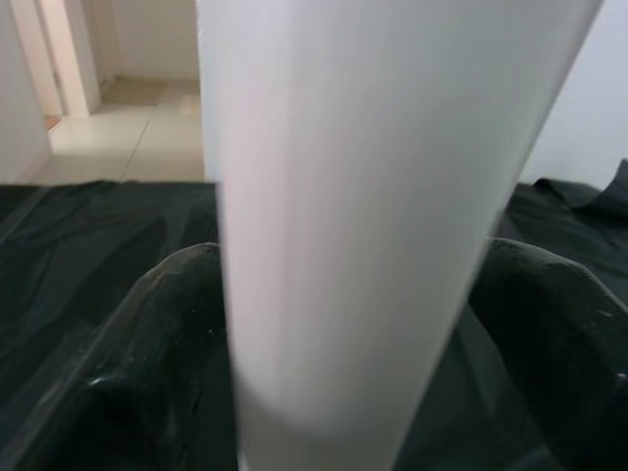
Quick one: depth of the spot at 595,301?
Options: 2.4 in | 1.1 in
2.4 in
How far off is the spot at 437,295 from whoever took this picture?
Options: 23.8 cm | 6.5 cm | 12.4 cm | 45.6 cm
6.5 cm
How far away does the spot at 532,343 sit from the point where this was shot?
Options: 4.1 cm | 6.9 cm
6.9 cm
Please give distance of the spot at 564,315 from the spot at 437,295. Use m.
0.020 m
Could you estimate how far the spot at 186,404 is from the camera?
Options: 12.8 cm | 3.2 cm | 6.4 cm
6.4 cm
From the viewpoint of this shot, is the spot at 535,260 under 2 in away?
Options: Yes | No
No
